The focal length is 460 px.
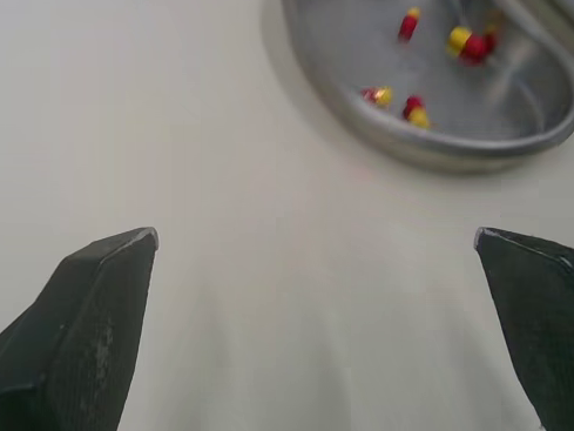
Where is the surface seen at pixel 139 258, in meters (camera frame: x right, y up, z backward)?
(-0.029, -0.009, -0.091)

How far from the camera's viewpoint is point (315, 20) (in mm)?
235

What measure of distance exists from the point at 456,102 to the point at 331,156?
7.2 centimetres

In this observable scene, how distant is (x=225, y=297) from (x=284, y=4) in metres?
0.142

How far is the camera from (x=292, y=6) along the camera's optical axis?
8.25 inches

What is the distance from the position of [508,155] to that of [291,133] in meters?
0.084

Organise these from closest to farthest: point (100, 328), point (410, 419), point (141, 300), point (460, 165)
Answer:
point (100, 328), point (141, 300), point (410, 419), point (460, 165)

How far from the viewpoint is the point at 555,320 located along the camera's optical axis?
76 millimetres

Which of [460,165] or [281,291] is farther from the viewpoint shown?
[460,165]

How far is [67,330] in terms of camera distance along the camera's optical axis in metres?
0.062

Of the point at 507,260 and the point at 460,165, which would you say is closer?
the point at 507,260

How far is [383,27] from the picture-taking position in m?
0.240

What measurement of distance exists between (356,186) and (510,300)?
9.7 cm

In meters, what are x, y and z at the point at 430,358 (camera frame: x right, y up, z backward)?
(0.046, -0.045, -0.149)

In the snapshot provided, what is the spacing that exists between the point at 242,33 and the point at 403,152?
0.104 m

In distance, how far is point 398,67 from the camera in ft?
0.739

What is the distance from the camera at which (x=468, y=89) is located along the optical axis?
220 mm

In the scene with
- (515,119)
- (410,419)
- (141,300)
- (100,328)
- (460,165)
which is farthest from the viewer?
(515,119)

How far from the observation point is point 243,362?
14.3 cm

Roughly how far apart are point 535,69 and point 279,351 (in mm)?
174

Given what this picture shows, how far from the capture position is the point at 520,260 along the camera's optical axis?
0.286ft

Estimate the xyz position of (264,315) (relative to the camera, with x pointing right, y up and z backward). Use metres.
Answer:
(-0.007, -0.032, -0.151)

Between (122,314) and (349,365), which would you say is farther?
(349,365)
